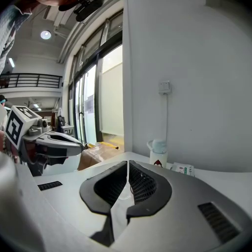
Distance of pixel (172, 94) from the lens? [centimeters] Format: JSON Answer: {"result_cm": 43.2}
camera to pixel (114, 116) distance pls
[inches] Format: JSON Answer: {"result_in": 49.5}
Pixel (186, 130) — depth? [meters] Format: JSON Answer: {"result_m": 0.403}
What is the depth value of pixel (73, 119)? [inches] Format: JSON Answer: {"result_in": 94.8}
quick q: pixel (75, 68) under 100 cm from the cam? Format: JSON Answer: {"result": false}
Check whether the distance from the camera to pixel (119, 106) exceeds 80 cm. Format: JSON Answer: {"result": true}
